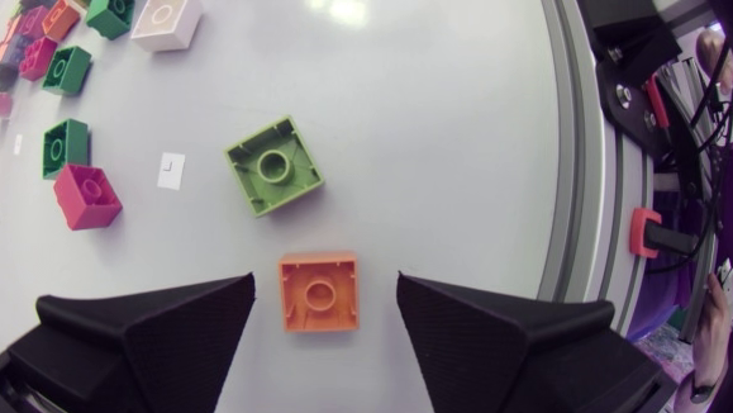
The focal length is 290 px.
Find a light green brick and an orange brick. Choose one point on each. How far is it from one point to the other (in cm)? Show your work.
Light green brick: pixel (274, 165), depth ≈ 11.9 cm
Orange brick: pixel (319, 290), depth ≈ 11.5 cm
Difference across the image ≈ 5.6 cm
Depth difference = 11.9 - 11.5 = 0.4 cm
Total distance = sqrt(difference across the image^2 + depth difference^2) = sqrt(5.6^2 + 0.4^2) = 5.6 cm
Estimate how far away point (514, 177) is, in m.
0.132
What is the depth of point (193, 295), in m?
0.069
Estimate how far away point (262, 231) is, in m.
0.134
